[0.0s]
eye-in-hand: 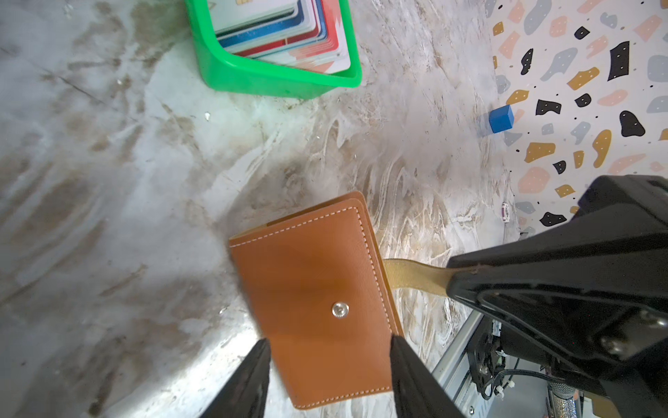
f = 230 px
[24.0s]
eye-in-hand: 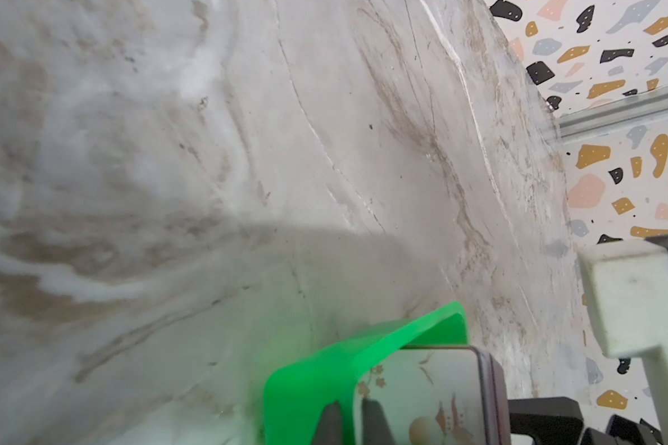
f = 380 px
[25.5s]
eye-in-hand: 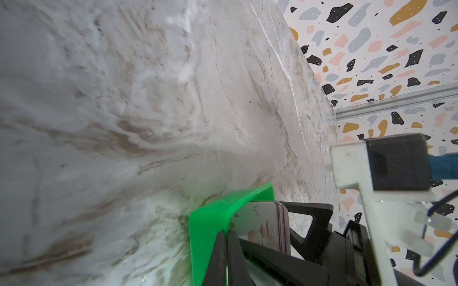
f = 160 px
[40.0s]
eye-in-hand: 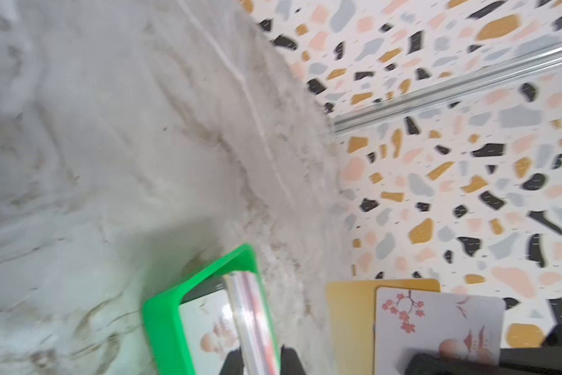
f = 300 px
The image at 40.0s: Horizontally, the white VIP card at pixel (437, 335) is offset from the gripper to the right.
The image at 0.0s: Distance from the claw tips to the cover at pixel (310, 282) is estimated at 3.7 centimetres.
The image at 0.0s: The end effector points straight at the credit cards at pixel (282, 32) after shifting 2.4 centimetres to the left and 11.6 centimetres up.
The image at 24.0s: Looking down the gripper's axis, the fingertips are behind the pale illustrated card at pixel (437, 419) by 2.2 centimetres.
